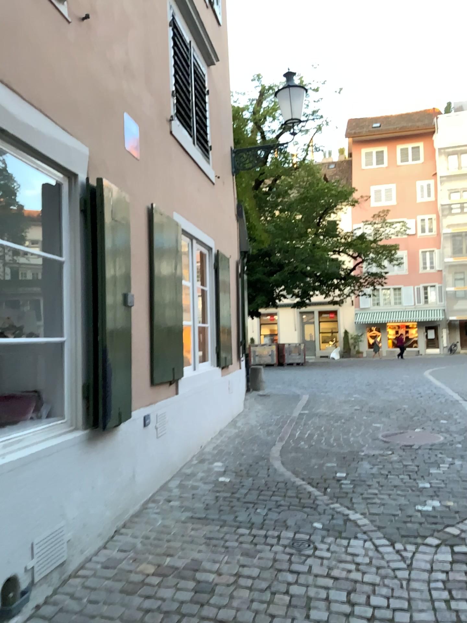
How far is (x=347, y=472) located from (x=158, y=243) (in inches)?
100

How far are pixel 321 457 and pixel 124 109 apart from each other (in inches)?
138

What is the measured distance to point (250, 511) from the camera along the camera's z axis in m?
3.60

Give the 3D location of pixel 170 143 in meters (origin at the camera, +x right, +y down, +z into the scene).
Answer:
(-0.60, -1.55, 4.99)

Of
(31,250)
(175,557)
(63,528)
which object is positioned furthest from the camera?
(31,250)

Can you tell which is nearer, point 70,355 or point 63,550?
point 63,550

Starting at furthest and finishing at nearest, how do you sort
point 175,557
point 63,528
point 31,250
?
point 31,250 > point 175,557 > point 63,528

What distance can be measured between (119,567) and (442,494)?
7.95 feet

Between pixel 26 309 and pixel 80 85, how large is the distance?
139cm

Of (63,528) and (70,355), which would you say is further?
(70,355)

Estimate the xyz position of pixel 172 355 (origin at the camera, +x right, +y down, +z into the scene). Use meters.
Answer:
(-0.52, 0.44, 4.54)

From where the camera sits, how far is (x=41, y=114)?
2.70 metres

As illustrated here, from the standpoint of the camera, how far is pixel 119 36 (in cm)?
379

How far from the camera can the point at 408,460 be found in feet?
15.7

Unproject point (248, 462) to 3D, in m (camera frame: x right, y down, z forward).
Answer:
(0.14, 1.44, 4.75)

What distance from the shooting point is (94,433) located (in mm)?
3076

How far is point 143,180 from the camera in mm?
4145

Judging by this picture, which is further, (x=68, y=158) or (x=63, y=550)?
(x=68, y=158)

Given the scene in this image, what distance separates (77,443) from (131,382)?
669 mm

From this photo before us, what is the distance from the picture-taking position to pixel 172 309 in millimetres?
4598

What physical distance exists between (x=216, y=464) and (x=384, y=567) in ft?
6.85

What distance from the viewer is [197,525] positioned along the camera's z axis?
336cm

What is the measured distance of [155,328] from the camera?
4.16 meters
